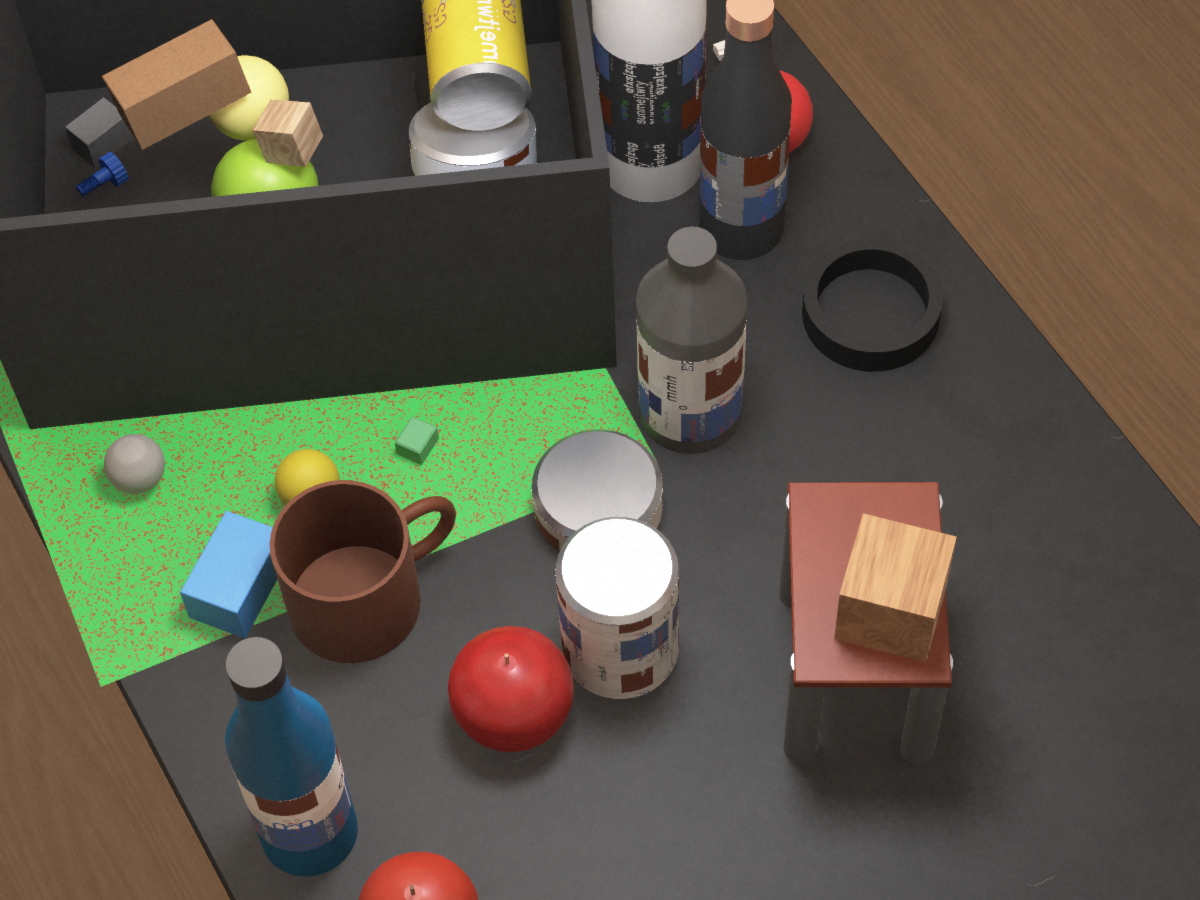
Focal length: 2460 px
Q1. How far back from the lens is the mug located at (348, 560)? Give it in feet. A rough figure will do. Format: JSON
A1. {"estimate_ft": 5}

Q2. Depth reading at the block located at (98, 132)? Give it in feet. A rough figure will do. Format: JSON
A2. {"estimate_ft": 6}

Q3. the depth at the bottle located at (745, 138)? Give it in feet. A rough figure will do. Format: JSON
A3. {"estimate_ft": 5}

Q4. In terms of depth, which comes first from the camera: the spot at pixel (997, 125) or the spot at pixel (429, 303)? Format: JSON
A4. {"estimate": "spot at pixel (429, 303)"}

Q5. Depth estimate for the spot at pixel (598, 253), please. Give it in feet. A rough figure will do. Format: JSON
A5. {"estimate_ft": 5}

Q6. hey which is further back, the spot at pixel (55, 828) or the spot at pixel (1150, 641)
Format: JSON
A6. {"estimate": "spot at pixel (55, 828)"}

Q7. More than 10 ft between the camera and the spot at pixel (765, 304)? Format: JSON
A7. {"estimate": false}

